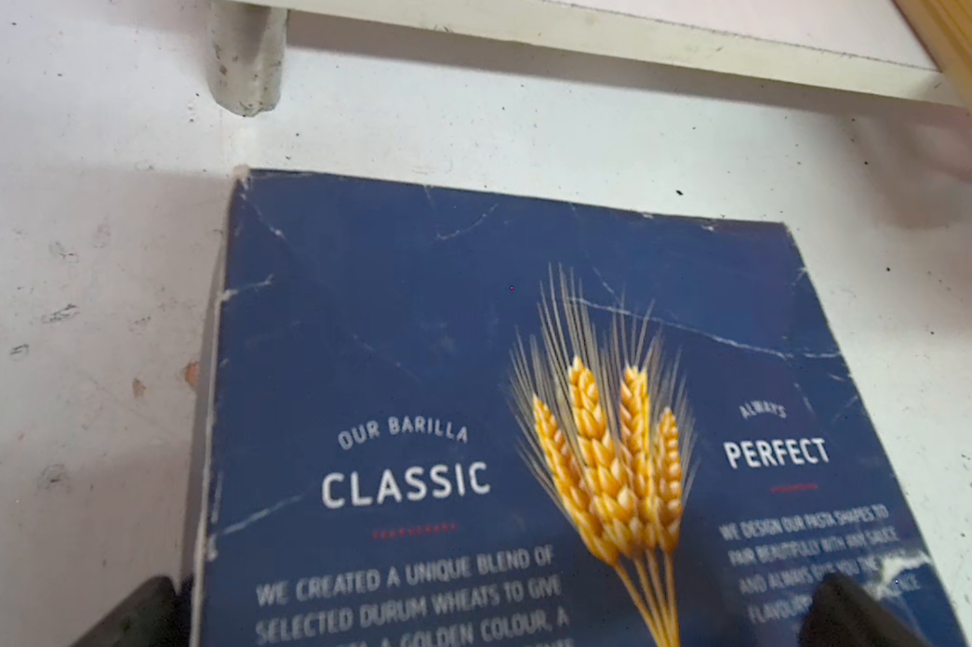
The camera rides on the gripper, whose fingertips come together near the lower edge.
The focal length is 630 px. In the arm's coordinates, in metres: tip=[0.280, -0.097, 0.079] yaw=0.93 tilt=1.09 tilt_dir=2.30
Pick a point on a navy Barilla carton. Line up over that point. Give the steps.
Navy Barilla carton: at (549, 471)
Going straight down, the gripper lands at: (485, 622)
Error right in the image ≈ 0.011 m
Error up in the image ≈ 0.022 m
Image right, in the arm's axes = (cos(yaw), sin(yaw)) = (cos(0.93), sin(0.93)) = (0.598, 0.802)
Image up, in the arm's axes = (-sin(yaw), cos(yaw)) = (-0.802, 0.598)
Move = error right × image right + error up × image up = 0.011 × (0.598, 0.802) + 0.022 × (-0.802, 0.598) = (-0.011, 0.022) m
Goal = tip + move = (0.280, -0.097) + (-0.011, 0.022) = (0.269, -0.075) m
Distance to move = √((-0.011)² + 0.022²) = 0.025 m
Lined up before moving (within 0.02 m)? 0.025 ≥ 0.02, so no
